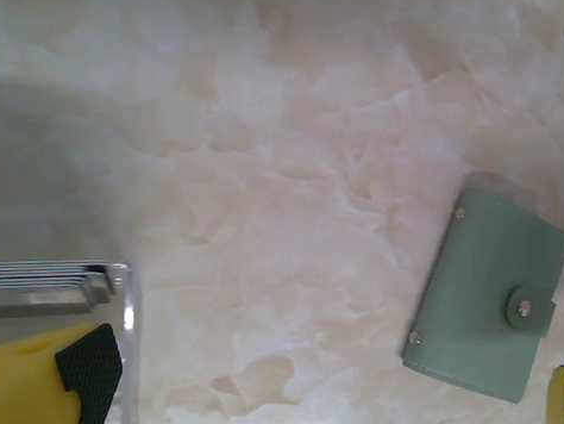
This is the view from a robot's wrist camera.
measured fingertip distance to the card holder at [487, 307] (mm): 195
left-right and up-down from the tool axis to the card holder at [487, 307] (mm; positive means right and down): 80, 110
